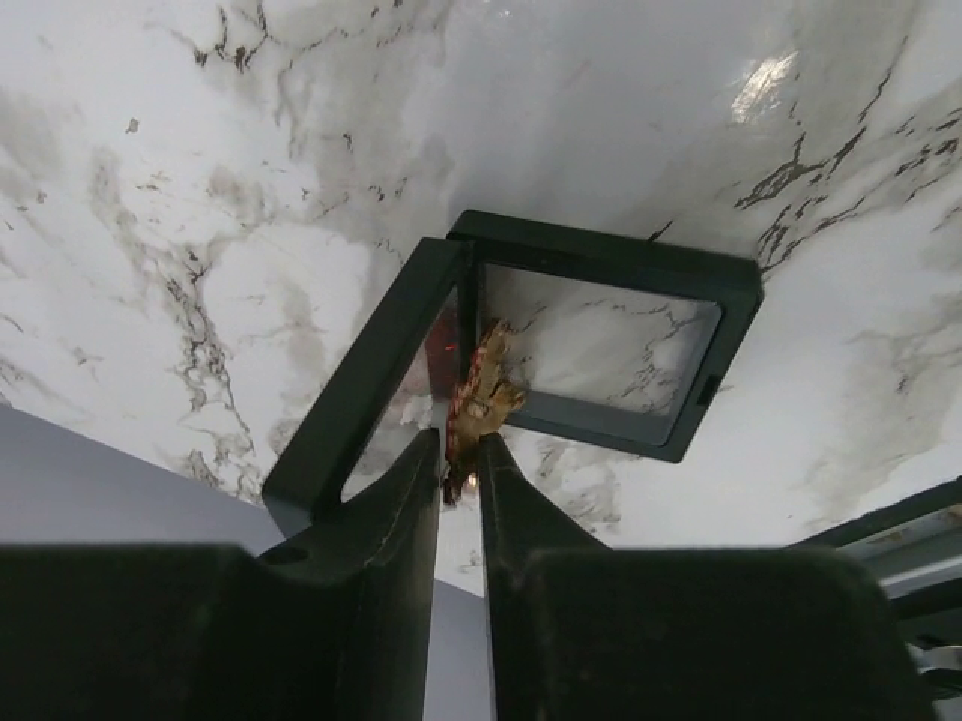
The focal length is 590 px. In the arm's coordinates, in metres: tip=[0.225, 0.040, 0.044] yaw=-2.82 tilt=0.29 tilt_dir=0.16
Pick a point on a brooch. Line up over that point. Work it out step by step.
Brooch: pixel (484, 394)
Where the gripper would land: (465, 426)
Offset right in the image ≈ 0.002 m
Offset up in the image ≈ 0.002 m
Image right, in the arm's axes = (cos(yaw), sin(yaw)) = (cos(-2.82), sin(-2.82)) = (-0.949, -0.316)
Image up, in the arm's axes = (-sin(yaw), cos(yaw)) = (0.316, -0.949)
Move = offset right · image right + offset up · image up = 0.002 · (-0.949, -0.316) + 0.002 · (0.316, -0.949) = (-0.001, -0.003) m
Goal = tip + move = (0.225, 0.040) + (-0.001, -0.003) = (0.224, 0.037) m
Length of the move = √((-0.001)² + (-0.003)²) = 0.003 m
Lined up to begin with (within 0.02 m)? 0.003 < 0.02, so yes
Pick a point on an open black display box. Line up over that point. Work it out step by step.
Open black display box: pixel (602, 248)
Where the gripper would land: (465, 426)
Offset right in the image ≈ 0.025 m
Offset up in the image ≈ 0.043 m
Image right, in the arm's axes = (cos(yaw), sin(yaw)) = (cos(-2.82), sin(-2.82)) = (-0.949, -0.316)
Image up, in the arm's axes = (-sin(yaw), cos(yaw)) = (0.316, -0.949)
Move = offset right · image right + offset up · image up = 0.025 · (-0.949, -0.316) + 0.043 · (0.316, -0.949) = (-0.010, -0.049) m
Goal = tip + move = (0.225, 0.040) + (-0.010, -0.049) = (0.215, -0.009) m
Length of the move = √((-0.010)² + (-0.049)²) = 0.050 m
Lined up to begin with (within 0.02 m)? 0.050 ≥ 0.02, so no
